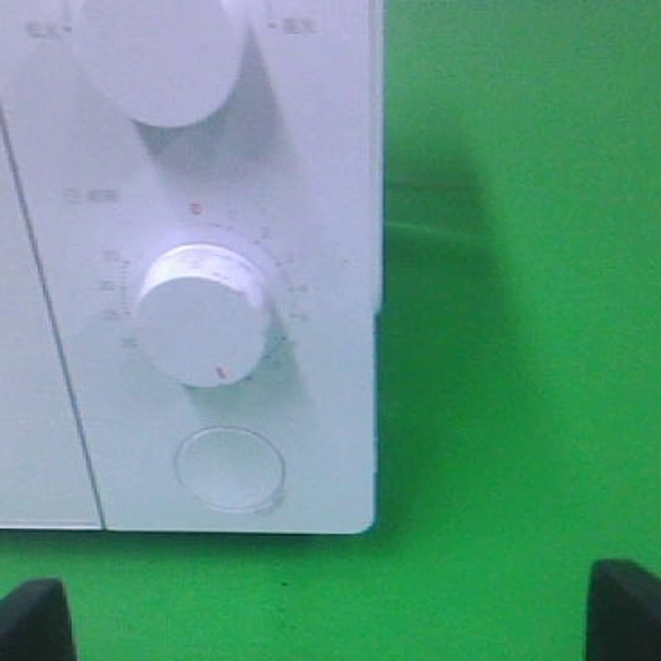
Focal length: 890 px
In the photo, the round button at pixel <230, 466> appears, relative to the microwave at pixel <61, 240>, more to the right.
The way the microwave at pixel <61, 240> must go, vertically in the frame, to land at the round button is down.
